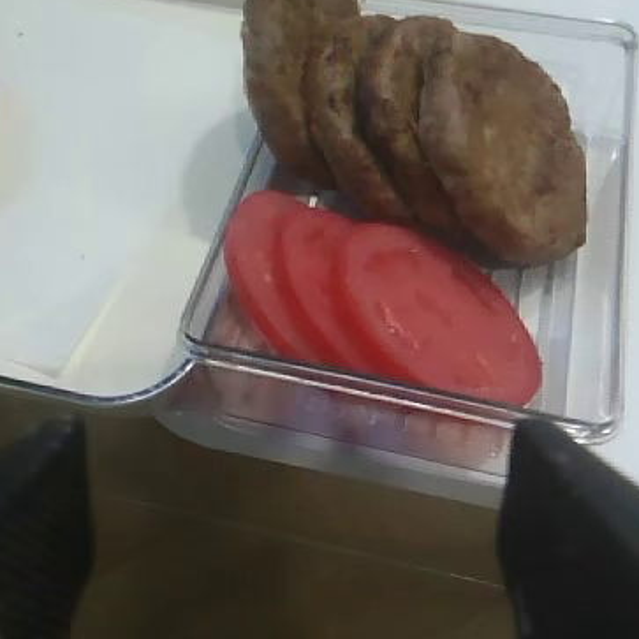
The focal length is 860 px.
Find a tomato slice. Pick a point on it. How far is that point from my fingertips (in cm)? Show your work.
Where the fingertips would meet: pixel (297, 480), depth ≈ 12.2 cm
Tomato slice: pixel (442, 330), depth ≈ 27.5 cm
Forward = object depth - fingertip depth = 27.5 - 12.2 = 15.3 cm
Right of the fingertips ≈ 4.6 cm
Down from the fingertips ≈ -1.7 cm
Straight-line distance = sqrt(forward^2 + right^2 + down^2) = sqrt(15.3^2 + 4.6^2 + (-1.7)^2) = 16.1 cm
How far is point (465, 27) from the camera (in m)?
0.419
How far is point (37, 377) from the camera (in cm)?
30.1
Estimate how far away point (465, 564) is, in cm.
115.7
